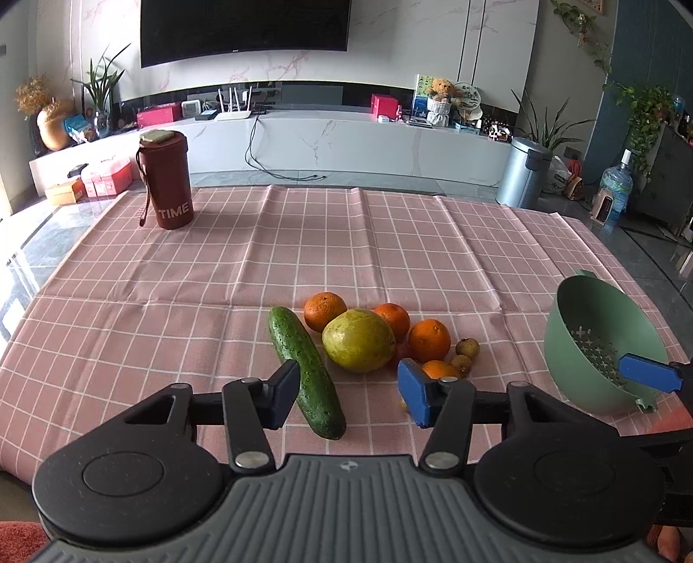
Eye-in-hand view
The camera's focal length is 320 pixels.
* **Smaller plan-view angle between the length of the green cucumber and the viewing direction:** 29 degrees
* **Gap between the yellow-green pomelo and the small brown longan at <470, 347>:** 3in
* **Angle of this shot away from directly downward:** 49 degrees
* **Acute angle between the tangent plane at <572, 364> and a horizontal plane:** 78 degrees
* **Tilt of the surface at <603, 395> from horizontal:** 78 degrees
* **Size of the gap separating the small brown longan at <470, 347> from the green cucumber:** 6in
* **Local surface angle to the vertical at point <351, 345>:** 43 degrees
